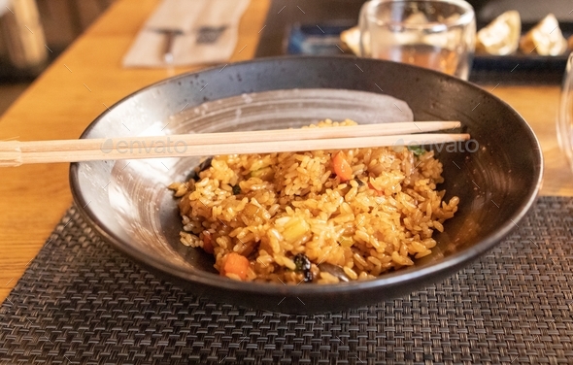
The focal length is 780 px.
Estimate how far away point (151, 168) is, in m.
0.382
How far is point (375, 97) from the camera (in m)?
0.413
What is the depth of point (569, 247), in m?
0.364
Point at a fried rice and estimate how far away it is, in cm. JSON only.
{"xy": [315, 213], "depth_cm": 35.4}
